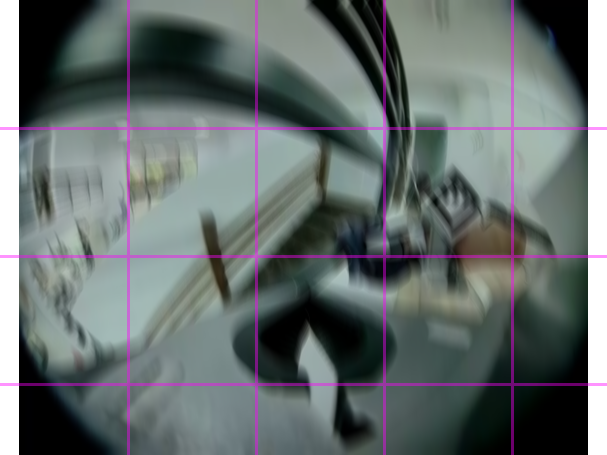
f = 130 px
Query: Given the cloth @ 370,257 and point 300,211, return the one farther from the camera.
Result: point 300,211
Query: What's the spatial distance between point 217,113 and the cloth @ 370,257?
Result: about 6.79m
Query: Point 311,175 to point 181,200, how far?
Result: about 1.85m
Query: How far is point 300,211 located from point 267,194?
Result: about 0.70m
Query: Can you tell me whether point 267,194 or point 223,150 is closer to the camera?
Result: point 267,194
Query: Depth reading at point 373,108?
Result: about 2.77m
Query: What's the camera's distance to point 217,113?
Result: about 3.83m
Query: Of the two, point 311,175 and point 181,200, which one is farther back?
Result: point 311,175
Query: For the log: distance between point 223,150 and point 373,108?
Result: about 6.81m
